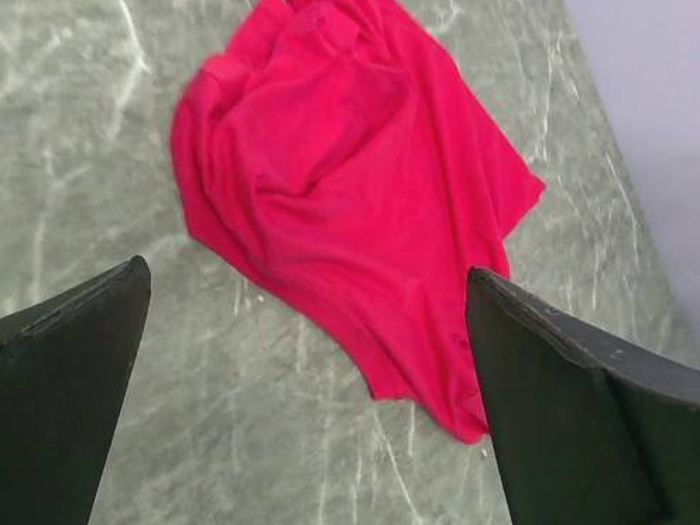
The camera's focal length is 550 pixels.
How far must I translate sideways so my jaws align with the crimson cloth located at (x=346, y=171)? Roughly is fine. From here, 0.02 m to the right.
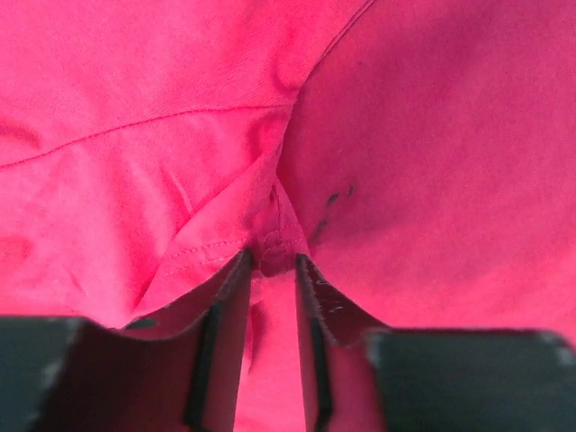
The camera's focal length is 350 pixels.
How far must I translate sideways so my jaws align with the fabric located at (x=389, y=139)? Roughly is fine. From here, 0.04 m to the right.
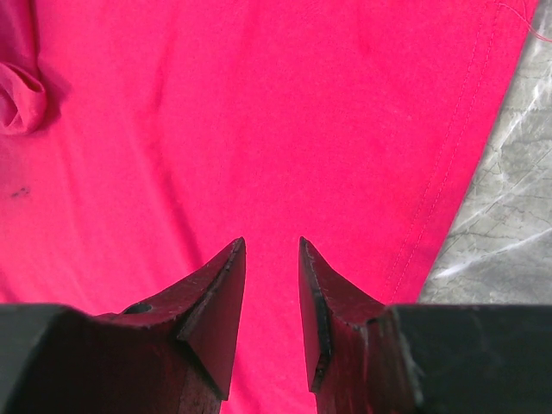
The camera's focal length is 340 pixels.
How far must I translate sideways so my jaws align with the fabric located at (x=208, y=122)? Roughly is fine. From here, 0.05 m to the left.
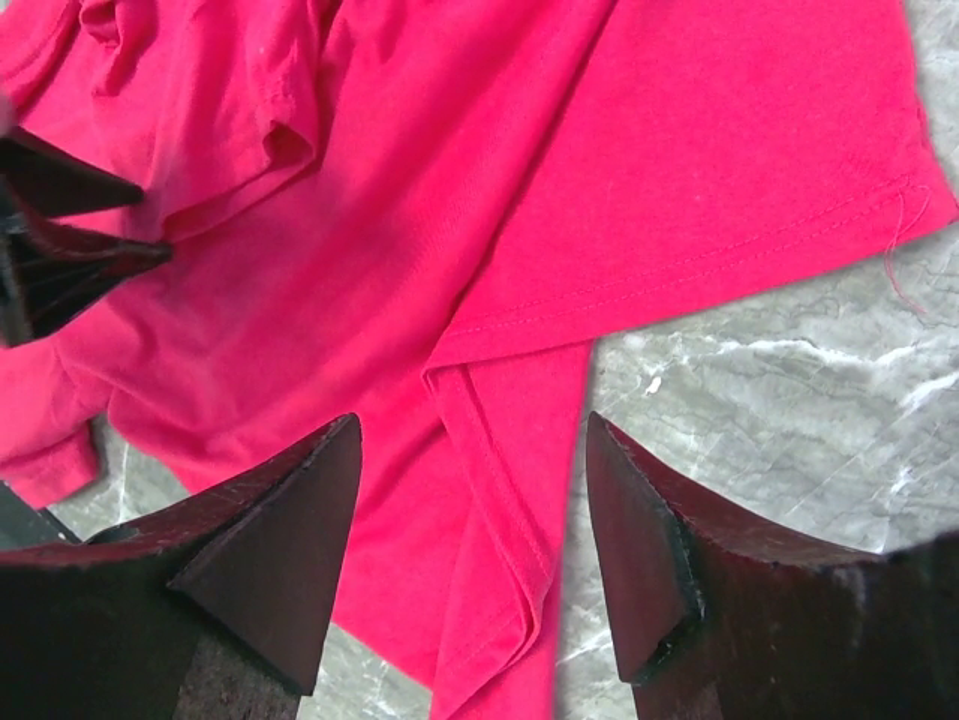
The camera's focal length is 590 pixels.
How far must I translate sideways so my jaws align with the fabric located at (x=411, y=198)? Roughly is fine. From here, 0.03 m to the left.
